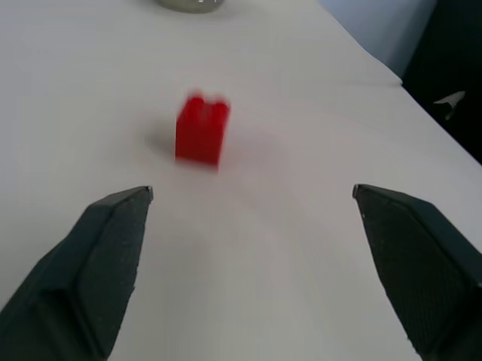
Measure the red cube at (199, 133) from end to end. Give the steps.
True span ~ 4.2 cm
Endpoints: (194, 160), (206, 102)
Span in the image = sqrt((206 - 194)**2 + (160 - 102)**2) = 59 px
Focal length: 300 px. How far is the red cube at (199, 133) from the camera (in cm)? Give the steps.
Distance from the camera = focal length * true span / span in the image = 300 * 4.2 / 59 = 21.4 cm
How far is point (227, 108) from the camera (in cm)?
20.6
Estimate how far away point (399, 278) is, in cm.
7.5
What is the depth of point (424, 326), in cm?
6.7
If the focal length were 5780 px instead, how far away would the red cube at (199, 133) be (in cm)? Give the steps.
Distance from the camera = focal length * true span / span in the image = 5780 * 4.2 / 59 = 411.5 cm
